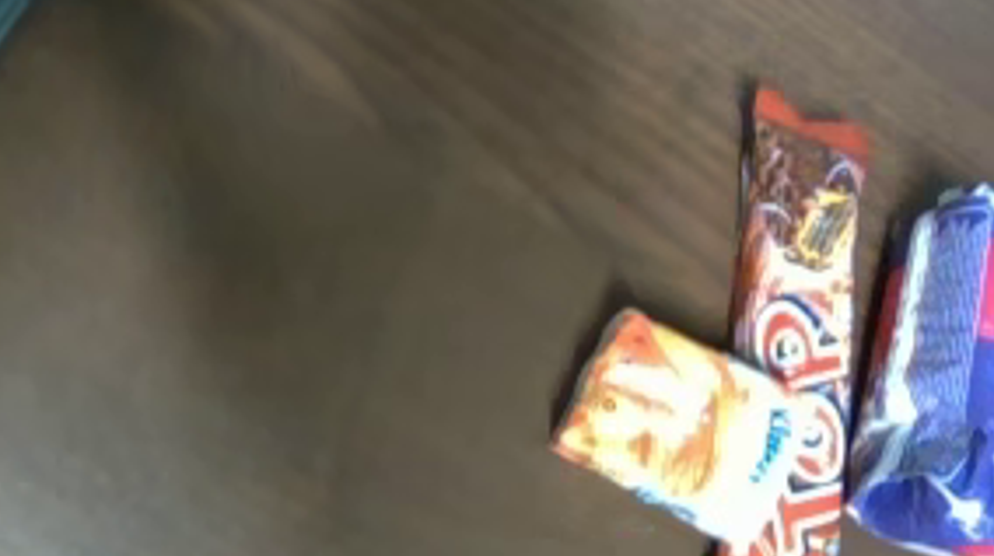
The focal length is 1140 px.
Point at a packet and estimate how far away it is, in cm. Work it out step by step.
Position in the image: (799, 155)
Edge pixels: (731, 340), (850, 349)
Span in pixels = √((850 − 731)² + (349 − 340)²) = 119 px
True span ≈ 4.2 cm
Depth = focal length × true span ÷ span in pixels = 1140 × 4.2 ÷ 119 = 40.2 cm
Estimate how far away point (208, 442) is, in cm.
36.4
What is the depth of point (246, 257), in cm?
37.3
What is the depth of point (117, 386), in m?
0.358
